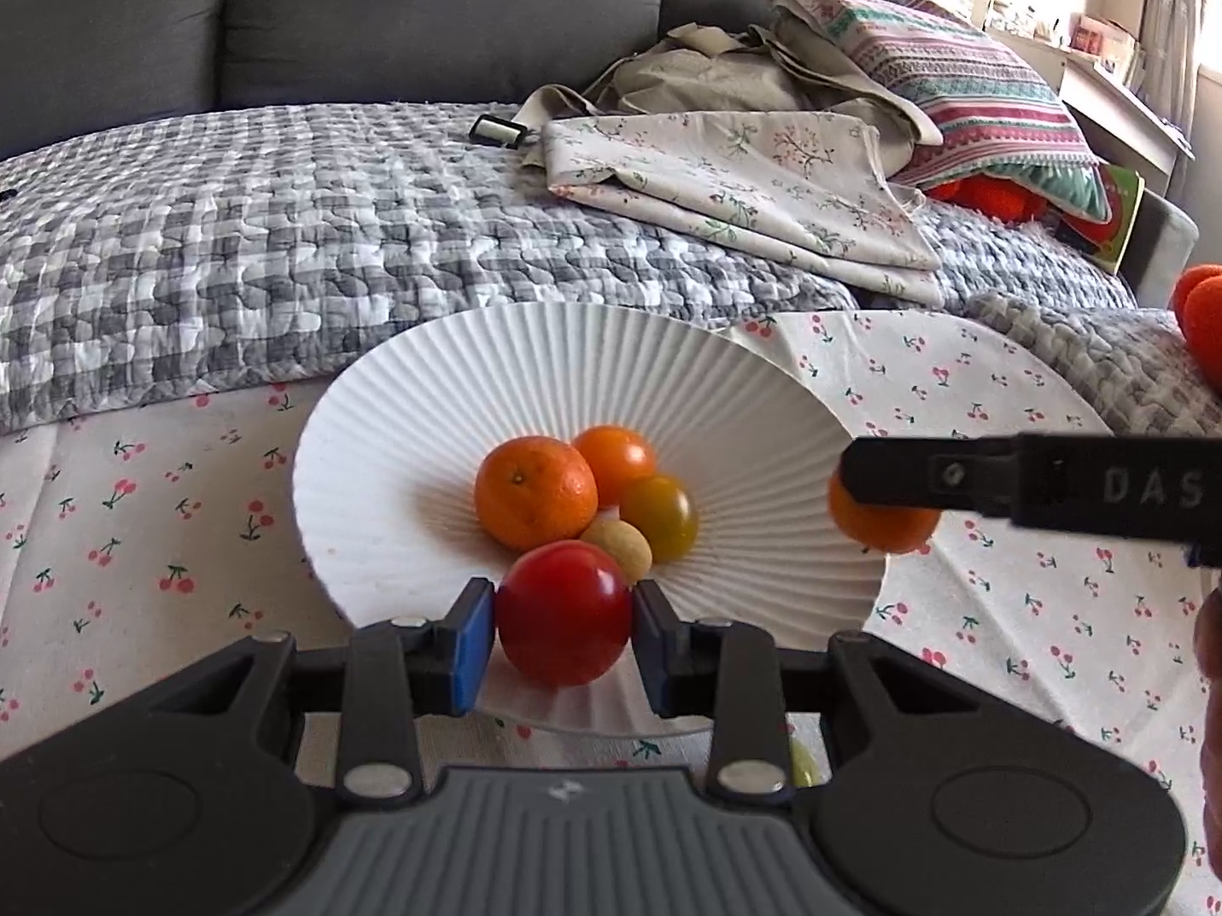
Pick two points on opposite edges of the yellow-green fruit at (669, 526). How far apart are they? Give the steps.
Actual span ~ 3.3 cm
Endpoints: (635, 481), (689, 551)
Span in the image = sqrt((689 - 635)**2 + (551 - 481)**2) = 88 px
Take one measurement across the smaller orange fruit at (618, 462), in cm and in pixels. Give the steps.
Actual span ~ 2.7 cm
Endpoints: (603, 425), (629, 486)
Span in the image = sqrt((629 - 603)**2 + (486 - 425)**2) = 66 px
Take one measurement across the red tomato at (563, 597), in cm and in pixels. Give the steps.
Actual span ~ 3.5 cm
Endpoints: (563, 541), (563, 687)
Span in the image = 687 - 541 = 146 px
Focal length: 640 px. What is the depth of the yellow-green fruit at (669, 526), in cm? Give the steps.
Distance from the camera = focal length * actual span / span in the image = 640 * 3.3 / 88 = 24.0 cm
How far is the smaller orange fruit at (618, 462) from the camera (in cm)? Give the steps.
Distance from the camera = focal length * actual span / span in the image = 640 * 2.7 / 66 = 26.2 cm
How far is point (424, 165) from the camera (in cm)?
41.8
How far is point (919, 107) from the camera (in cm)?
50.7
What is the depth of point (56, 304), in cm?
25.3
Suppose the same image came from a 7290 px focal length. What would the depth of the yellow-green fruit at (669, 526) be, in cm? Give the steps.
Distance from the camera = focal length * actual span / span in the image = 7290 * 3.3 / 88 = 273.4 cm
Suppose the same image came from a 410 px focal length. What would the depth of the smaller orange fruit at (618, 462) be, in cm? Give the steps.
Distance from the camera = focal length * actual span / span in the image = 410 * 2.7 / 66 = 16.8 cm
